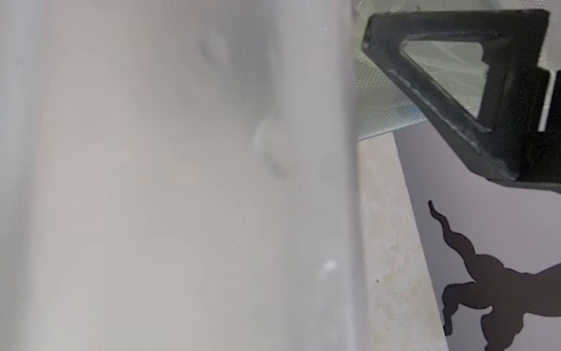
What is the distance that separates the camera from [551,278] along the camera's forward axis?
2.473 feet

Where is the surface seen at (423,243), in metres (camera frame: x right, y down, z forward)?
(0.214, 0.095, 0.867)

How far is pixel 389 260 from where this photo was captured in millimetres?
717

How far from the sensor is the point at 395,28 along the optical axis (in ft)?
0.657

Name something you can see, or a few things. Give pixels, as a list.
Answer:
- white cap [161,152]

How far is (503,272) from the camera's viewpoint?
2.600 ft

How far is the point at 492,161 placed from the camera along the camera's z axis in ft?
0.702

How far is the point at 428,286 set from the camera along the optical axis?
767mm

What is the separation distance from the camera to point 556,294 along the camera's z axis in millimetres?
751

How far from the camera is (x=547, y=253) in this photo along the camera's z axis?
2.482ft

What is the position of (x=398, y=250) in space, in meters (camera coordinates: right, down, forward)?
(0.151, 0.091, 0.741)
